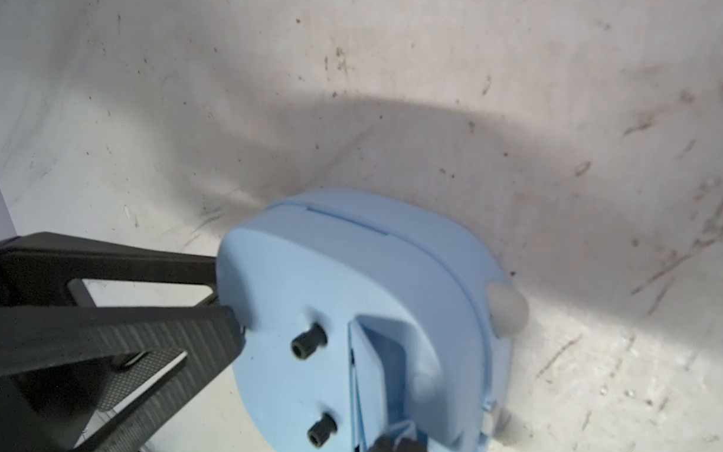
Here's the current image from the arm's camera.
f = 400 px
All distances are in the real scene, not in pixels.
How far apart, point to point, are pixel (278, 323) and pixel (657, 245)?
10.0 centimetres.
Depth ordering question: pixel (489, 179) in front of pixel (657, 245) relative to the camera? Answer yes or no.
No.
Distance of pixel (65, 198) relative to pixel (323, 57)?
31.2 centimetres.
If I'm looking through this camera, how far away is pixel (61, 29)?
24.6 centimetres.
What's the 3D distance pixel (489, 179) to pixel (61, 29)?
26.6 centimetres.
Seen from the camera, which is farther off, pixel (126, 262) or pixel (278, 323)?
Pixel (126, 262).
